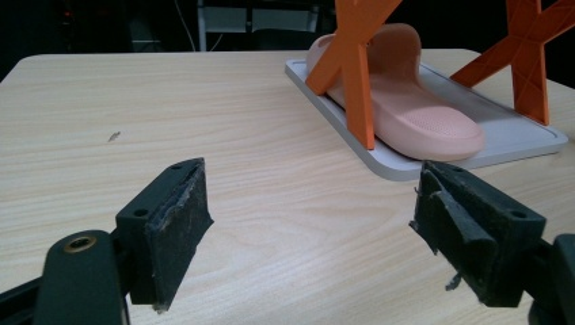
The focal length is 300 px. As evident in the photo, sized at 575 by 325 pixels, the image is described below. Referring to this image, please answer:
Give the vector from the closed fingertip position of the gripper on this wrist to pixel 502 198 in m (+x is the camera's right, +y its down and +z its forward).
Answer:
(0.044, 0.002, -0.040)

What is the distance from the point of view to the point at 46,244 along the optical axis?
6.58 inches

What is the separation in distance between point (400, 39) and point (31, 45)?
62.94 inches

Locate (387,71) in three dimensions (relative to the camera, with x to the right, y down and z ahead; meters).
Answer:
(0.119, -0.110, 0.350)

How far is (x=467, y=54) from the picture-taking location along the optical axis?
0.607 meters

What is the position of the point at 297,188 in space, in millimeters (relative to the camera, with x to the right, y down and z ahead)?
(8, 20, 227)

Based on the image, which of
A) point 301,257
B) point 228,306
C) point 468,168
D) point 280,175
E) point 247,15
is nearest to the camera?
point 228,306

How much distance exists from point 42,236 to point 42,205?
0.028 meters

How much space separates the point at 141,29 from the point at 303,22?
3.706ft

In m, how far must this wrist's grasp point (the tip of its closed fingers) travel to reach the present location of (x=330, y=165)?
0.143

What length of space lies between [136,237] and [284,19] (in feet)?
6.541

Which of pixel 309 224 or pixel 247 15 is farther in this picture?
pixel 247 15

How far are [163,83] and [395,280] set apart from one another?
32.2cm

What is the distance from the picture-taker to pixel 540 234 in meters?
0.064

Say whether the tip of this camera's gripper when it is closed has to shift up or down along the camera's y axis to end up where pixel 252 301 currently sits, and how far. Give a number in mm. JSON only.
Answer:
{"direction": "down", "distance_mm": 65}

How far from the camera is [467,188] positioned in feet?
0.256

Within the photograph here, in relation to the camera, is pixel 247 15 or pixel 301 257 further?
pixel 247 15

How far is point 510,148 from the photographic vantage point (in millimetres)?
287

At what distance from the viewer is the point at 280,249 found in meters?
0.181

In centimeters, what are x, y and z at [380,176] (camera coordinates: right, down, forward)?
(7.9, 1.2, 24.9)

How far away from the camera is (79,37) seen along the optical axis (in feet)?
5.148

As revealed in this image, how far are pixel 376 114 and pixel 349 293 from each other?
0.162 m

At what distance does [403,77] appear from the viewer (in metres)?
0.327

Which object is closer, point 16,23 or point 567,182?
point 567,182

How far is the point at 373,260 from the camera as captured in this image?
181 millimetres

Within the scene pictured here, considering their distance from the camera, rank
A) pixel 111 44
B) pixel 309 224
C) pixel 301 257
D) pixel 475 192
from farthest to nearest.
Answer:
1. pixel 111 44
2. pixel 309 224
3. pixel 301 257
4. pixel 475 192

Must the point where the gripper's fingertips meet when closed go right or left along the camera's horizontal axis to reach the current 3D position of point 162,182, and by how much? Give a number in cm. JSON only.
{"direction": "left", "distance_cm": 4.4}
